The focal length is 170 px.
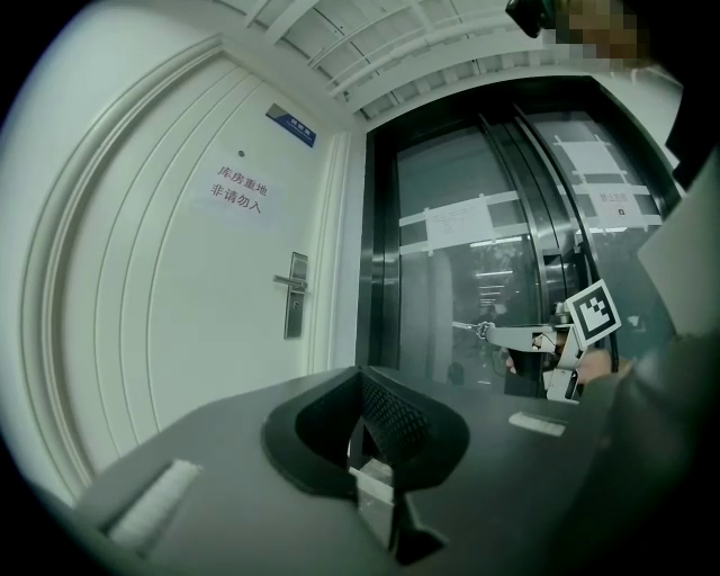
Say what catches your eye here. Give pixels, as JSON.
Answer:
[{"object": "key", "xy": [482, 330]}]

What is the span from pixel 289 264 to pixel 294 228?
0.501ft

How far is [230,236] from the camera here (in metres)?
0.455

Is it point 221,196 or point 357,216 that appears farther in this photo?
point 357,216

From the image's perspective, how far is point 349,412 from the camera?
0.089 metres

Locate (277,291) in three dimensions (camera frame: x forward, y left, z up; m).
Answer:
(0.579, 0.300, -0.025)

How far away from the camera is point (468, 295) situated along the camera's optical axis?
0.682 meters

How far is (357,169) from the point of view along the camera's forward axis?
97.1 cm

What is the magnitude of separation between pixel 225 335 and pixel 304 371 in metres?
0.325

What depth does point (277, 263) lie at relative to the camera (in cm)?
58.7

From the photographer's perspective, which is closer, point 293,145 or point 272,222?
point 272,222

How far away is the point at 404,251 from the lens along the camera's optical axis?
0.924 metres

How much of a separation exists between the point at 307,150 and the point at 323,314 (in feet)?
2.674

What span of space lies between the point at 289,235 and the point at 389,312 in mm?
621

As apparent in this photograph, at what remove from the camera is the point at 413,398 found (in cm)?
6.7

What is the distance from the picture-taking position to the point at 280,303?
0.586 meters

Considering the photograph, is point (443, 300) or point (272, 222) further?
point (443, 300)

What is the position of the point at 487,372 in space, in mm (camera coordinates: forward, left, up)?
(566, -538, -371)
